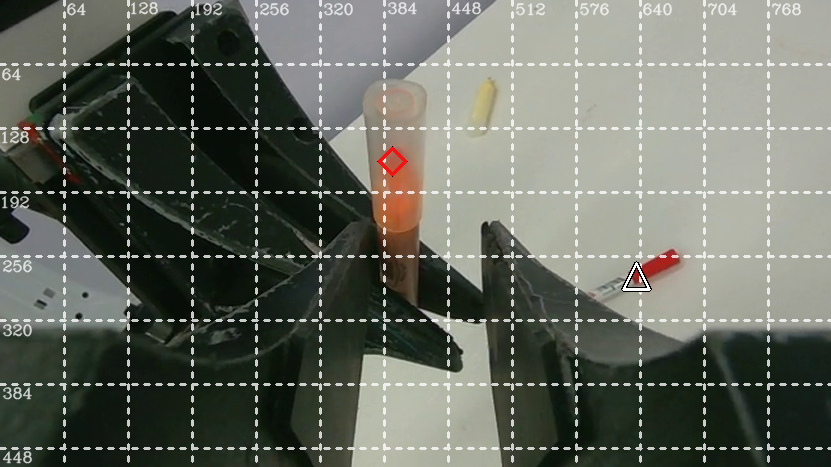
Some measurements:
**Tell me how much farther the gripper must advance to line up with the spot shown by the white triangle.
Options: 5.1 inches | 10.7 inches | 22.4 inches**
5.1 inches

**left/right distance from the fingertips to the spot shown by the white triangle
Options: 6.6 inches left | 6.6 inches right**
6.6 inches right

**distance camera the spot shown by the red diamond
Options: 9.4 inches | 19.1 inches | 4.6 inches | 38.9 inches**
4.6 inches

